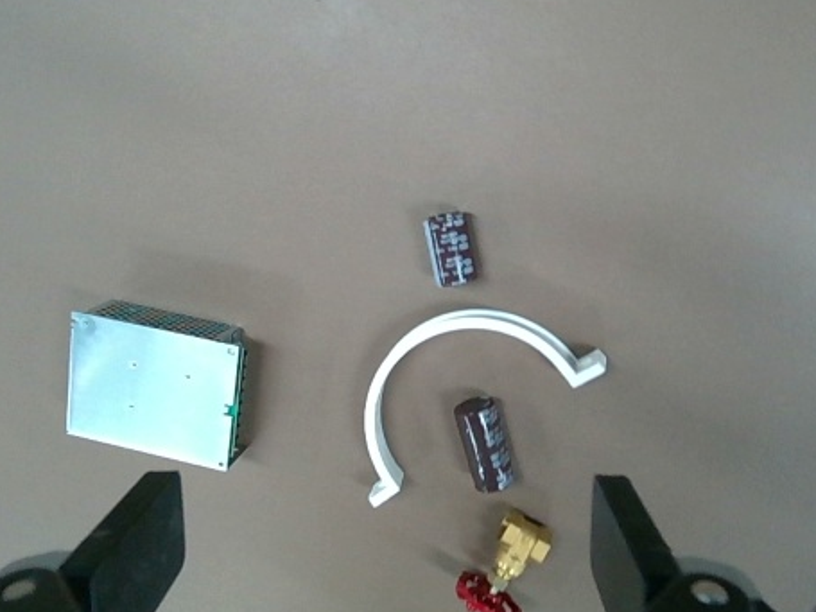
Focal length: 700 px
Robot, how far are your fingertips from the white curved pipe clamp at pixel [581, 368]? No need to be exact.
About 33 centimetres.
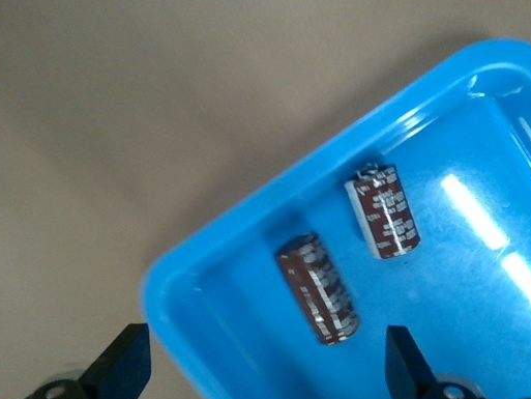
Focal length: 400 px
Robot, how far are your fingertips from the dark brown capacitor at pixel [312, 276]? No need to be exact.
About 6 centimetres.
